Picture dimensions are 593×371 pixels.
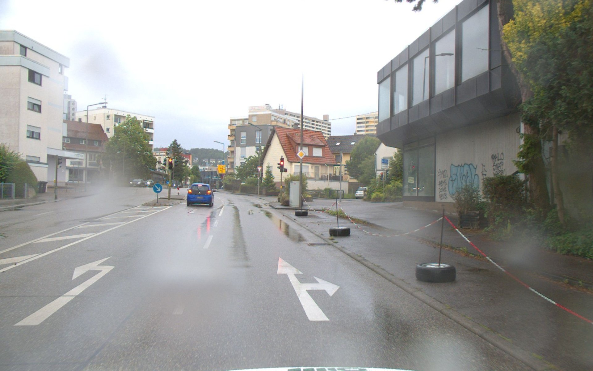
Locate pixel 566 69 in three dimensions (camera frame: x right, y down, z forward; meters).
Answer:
(4.55, -1.84, 8.54)

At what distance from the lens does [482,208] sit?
1531 cm

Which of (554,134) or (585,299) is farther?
(554,134)

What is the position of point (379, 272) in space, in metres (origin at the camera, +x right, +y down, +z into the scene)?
(1.35, 1.49, 8.65)

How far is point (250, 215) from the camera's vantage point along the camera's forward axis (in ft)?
76.5

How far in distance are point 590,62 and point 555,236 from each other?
11.7 ft

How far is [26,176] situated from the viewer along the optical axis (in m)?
36.3

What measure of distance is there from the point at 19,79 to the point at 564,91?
5363 cm

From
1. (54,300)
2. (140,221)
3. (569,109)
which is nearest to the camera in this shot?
(54,300)

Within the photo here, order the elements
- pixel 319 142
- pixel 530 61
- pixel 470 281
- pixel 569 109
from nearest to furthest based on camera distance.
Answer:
pixel 470 281, pixel 569 109, pixel 530 61, pixel 319 142

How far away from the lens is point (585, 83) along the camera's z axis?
791 centimetres

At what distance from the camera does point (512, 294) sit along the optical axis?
263 inches

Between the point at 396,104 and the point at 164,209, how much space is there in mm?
13165

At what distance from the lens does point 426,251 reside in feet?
36.5

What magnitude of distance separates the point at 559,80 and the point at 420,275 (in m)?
3.99

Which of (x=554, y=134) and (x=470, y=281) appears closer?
(x=470, y=281)

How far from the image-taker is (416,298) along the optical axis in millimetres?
6797

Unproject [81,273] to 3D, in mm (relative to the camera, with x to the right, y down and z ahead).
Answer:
(-3564, 1403, 8091)

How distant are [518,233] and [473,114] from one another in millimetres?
6668

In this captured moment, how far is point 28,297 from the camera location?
642 centimetres

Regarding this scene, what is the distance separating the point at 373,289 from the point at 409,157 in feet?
68.0

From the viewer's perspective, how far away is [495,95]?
51.9 feet

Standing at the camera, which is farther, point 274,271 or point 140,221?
point 140,221
